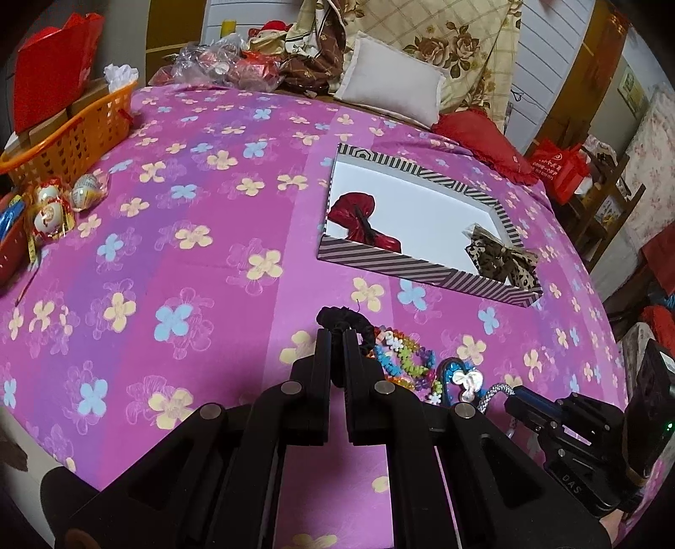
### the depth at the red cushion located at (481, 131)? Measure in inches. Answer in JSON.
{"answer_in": 27.9}

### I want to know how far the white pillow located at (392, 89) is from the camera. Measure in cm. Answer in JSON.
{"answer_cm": 75.9}

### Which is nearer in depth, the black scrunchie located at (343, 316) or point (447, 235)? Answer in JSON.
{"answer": "black scrunchie located at (343, 316)"}

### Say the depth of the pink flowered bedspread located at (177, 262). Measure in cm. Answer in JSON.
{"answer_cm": 23.1}

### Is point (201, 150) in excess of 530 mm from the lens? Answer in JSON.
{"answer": false}

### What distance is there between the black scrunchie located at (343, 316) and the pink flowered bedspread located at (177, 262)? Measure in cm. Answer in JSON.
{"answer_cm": 18.8}

